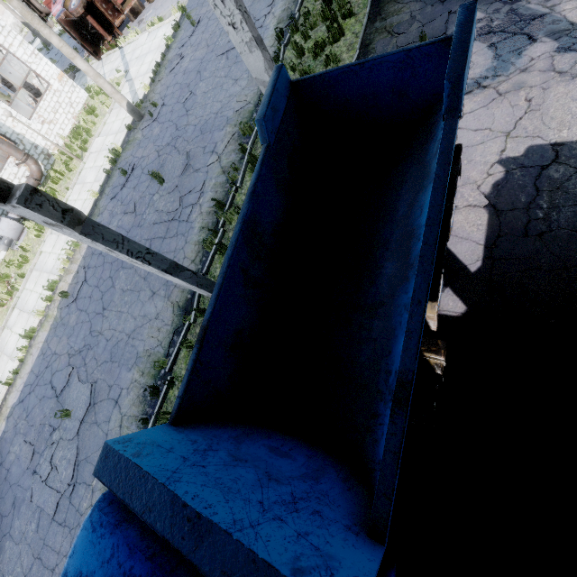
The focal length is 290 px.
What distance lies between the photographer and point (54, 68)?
18047 millimetres

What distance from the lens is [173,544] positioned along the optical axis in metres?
2.37

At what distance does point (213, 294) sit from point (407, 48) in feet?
14.2

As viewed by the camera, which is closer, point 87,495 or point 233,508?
point 233,508

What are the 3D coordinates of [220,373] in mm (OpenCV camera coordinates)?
(-1005, 1257, 4258)

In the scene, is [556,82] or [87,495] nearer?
[556,82]

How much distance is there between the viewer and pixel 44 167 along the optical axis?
1823 centimetres

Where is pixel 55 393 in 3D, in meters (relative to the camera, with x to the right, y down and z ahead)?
(-8.27, 3.73, 10.24)

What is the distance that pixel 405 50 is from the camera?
396 cm

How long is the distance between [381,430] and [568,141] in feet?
20.9

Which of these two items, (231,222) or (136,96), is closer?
(231,222)

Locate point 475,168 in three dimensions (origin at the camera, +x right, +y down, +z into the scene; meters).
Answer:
(3.90, -2.51, 6.01)

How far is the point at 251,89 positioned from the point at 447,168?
10.2m

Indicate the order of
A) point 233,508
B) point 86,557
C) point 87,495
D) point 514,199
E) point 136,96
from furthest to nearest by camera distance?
point 136,96
point 87,495
point 514,199
point 86,557
point 233,508

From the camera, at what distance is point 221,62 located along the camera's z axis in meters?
12.5

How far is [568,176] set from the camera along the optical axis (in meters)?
5.20

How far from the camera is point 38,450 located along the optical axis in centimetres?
969

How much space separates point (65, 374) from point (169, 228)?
6.39 metres

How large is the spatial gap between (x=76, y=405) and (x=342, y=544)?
34.2ft

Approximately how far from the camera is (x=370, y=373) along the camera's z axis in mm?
3871

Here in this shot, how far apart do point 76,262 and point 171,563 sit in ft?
44.9

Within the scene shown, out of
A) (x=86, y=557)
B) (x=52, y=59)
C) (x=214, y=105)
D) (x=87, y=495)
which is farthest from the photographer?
(x=52, y=59)

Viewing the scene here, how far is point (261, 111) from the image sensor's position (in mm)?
4523
